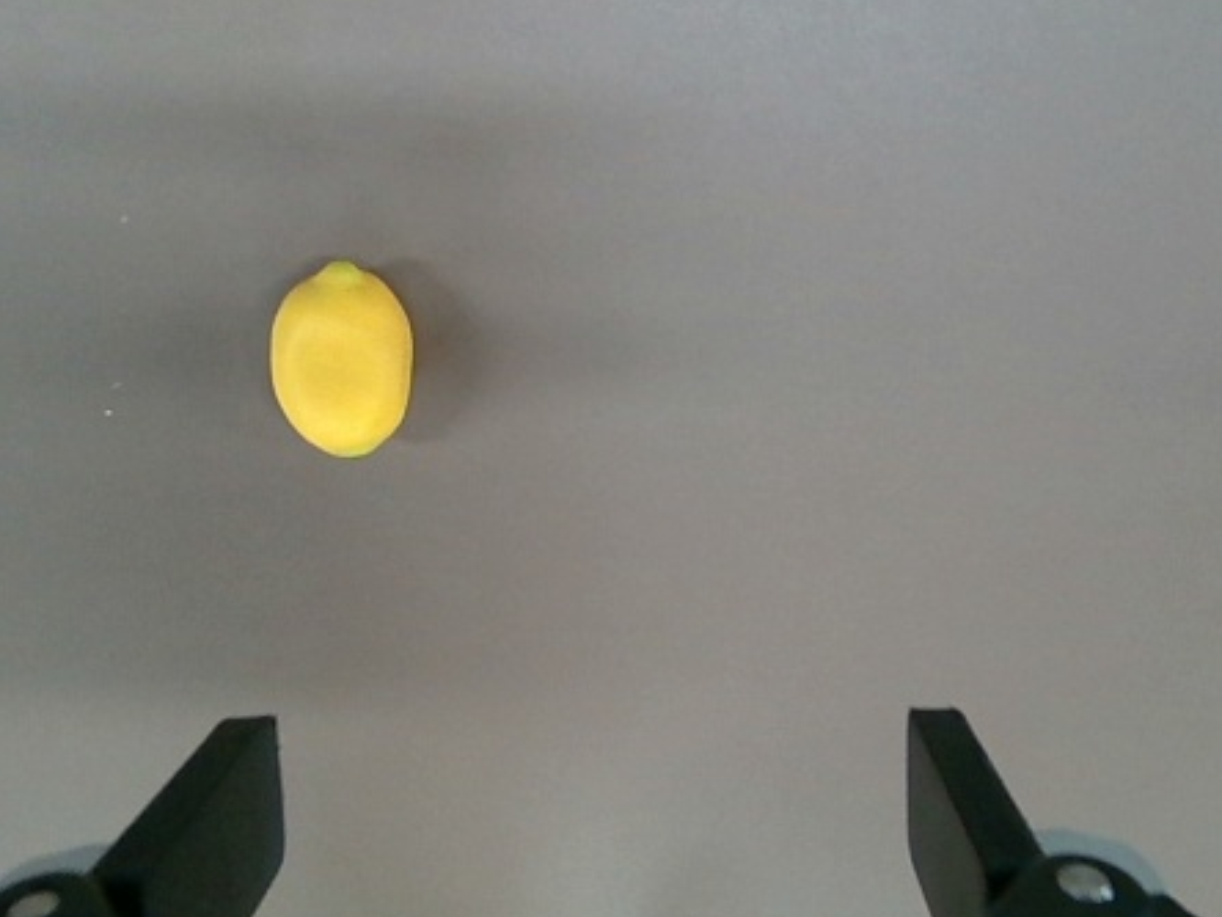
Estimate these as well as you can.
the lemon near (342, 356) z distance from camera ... 46.3 centimeters
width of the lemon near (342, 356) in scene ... 6.4 centimeters
